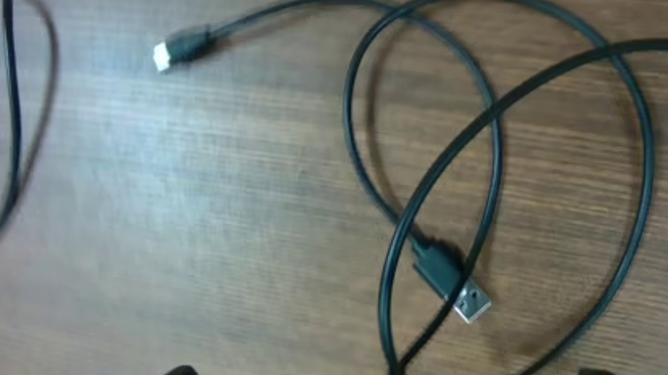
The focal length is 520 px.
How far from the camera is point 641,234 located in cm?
17.2

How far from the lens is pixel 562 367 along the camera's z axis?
0.177 metres

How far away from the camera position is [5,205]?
247 mm

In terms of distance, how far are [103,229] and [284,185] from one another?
8.2 cm

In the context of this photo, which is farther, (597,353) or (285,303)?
(285,303)

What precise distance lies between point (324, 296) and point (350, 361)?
2.6cm

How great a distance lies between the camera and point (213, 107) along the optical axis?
22.2 cm

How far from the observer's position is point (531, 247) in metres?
0.183

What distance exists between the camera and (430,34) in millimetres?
198

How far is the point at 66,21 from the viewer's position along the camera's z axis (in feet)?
0.801

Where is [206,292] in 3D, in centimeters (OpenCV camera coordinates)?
(-5.1, 4.3, 21.8)

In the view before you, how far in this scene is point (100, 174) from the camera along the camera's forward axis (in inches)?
9.24

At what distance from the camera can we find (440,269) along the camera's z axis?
0.188 m

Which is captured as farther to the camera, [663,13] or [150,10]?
[150,10]

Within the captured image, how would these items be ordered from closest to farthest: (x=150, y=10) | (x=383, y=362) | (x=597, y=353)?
1. (x=597, y=353)
2. (x=383, y=362)
3. (x=150, y=10)

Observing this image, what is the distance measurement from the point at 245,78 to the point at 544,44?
0.387ft

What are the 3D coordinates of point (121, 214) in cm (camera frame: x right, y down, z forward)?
(-8.8, 1.2, 23.1)

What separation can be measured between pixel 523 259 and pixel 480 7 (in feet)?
0.315

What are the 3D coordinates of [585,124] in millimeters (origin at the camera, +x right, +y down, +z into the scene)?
(91, -23, 180)

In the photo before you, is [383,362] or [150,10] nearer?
[383,362]

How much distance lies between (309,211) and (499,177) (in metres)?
0.074

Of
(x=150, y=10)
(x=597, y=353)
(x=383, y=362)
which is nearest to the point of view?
(x=597, y=353)

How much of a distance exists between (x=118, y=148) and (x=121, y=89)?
0.083ft
